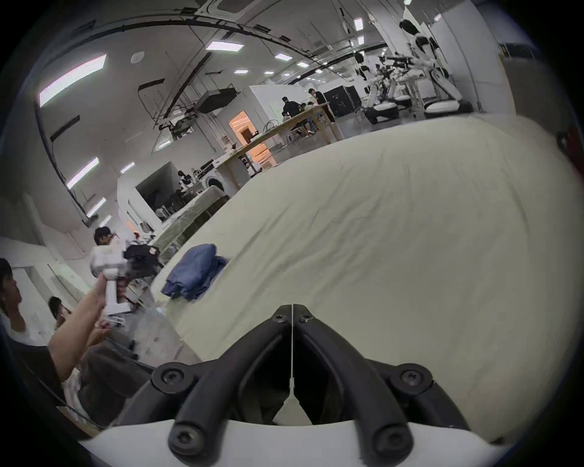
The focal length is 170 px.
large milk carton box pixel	Large milk carton box not visible.
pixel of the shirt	column 196, row 272
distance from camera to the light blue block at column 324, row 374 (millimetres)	Not in this picture.
